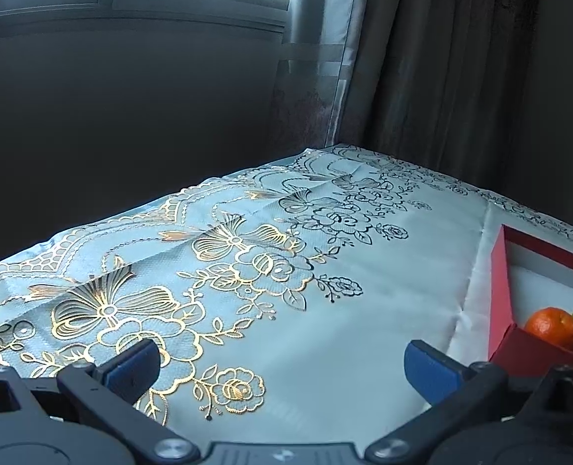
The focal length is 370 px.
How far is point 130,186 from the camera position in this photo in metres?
0.71

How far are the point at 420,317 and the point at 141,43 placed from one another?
0.67 metres

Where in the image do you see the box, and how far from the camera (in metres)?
(500,305), 0.218 metres

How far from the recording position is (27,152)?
0.56m

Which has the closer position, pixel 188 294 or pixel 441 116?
pixel 188 294

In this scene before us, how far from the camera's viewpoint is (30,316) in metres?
0.17

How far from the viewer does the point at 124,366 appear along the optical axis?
0.340 ft

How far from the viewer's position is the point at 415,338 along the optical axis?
216 millimetres

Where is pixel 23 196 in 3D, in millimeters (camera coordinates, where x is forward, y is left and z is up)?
(588, 511, 77)

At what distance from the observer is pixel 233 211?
0.34m

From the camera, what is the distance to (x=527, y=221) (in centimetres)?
46.7

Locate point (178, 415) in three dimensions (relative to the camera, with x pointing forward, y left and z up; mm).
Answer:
(143, 47, -79)

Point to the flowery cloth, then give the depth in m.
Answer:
(243, 285), 0.241 m

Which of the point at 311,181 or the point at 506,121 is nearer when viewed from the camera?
the point at 311,181

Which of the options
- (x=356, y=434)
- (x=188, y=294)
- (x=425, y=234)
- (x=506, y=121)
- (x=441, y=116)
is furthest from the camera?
(x=506, y=121)

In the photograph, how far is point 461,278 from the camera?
0.29 m

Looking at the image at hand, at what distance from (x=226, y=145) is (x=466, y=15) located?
2.191 feet

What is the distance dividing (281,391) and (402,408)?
0.06 meters

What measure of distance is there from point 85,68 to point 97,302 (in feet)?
1.89
